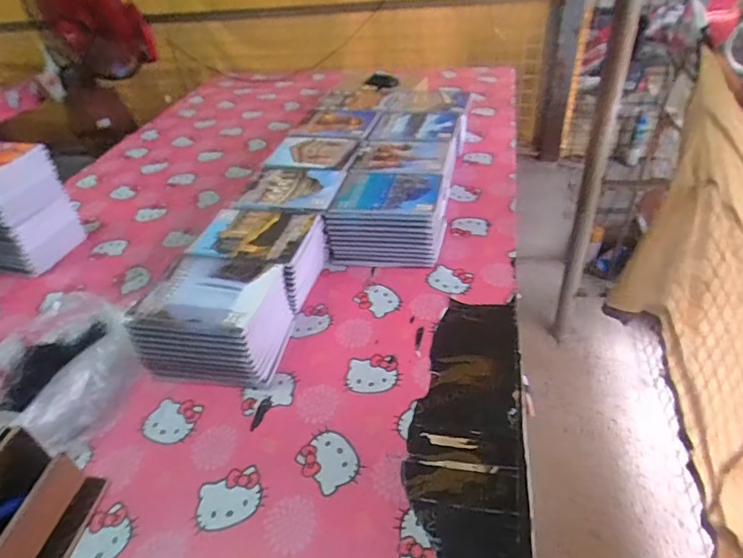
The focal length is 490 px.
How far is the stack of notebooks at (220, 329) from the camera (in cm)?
77.9
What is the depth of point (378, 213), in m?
0.898
